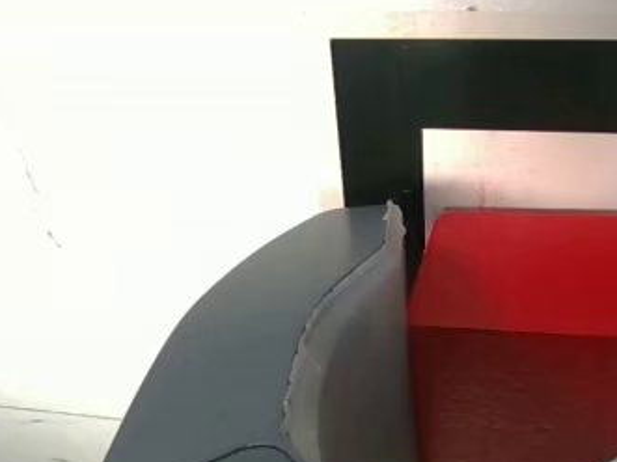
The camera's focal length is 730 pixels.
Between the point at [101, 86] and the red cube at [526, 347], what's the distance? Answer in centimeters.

10.9cm

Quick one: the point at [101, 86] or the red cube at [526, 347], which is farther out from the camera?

the point at [101, 86]

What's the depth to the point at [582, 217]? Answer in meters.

0.144m

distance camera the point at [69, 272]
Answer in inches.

7.8in

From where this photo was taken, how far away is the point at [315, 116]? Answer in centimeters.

15.6cm

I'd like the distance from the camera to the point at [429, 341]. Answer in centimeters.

12.1cm

